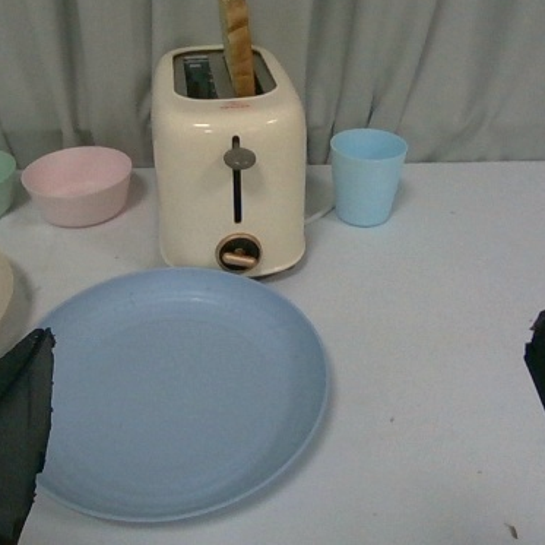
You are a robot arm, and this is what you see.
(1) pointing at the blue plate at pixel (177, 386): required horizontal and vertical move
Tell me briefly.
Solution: 1.6 inches to the left and 10.2 inches down.
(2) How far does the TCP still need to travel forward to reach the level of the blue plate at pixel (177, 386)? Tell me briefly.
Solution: 8.8 inches forward.
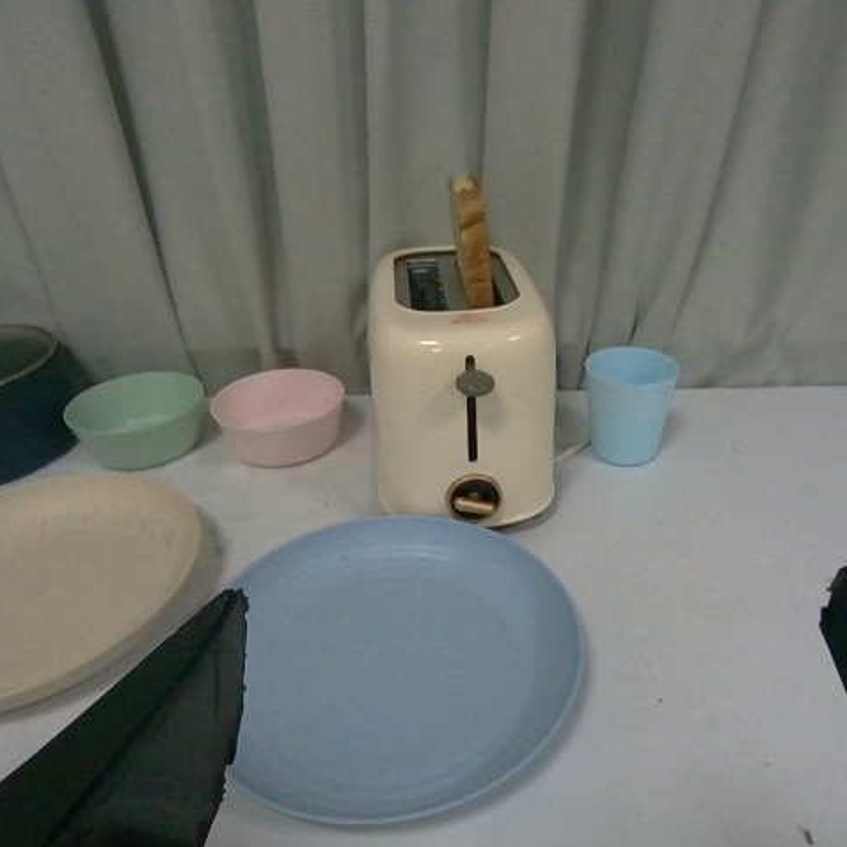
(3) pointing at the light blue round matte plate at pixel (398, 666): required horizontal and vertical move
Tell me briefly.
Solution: 1.5 inches to the left and 10.2 inches down.
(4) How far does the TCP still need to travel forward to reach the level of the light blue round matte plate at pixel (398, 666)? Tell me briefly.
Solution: 8.5 inches forward.
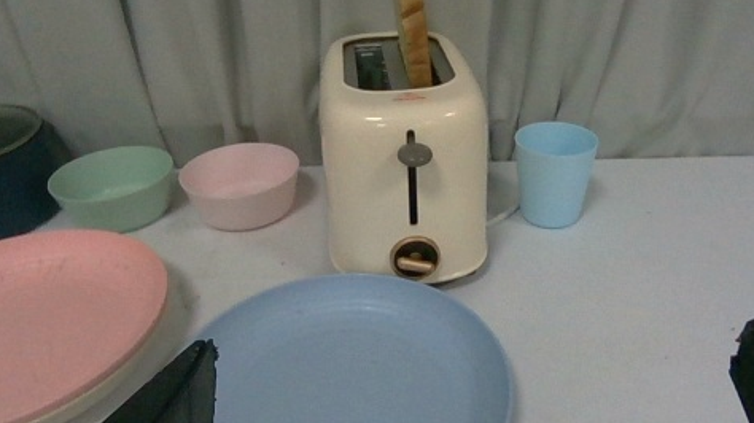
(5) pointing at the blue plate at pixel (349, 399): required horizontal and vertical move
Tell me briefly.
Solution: 1.7 inches to the left and 10.2 inches down.
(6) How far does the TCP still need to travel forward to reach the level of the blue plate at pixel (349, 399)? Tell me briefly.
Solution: 8.9 inches forward.
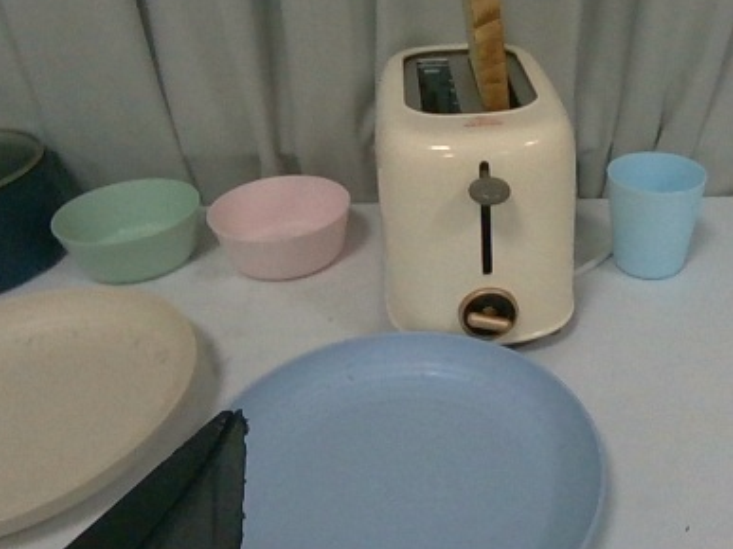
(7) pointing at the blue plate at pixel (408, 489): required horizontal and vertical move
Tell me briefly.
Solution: 1.6 inches to the left and 10.2 inches down.
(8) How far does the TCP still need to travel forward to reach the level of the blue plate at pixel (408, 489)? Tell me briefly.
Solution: 8.7 inches forward.
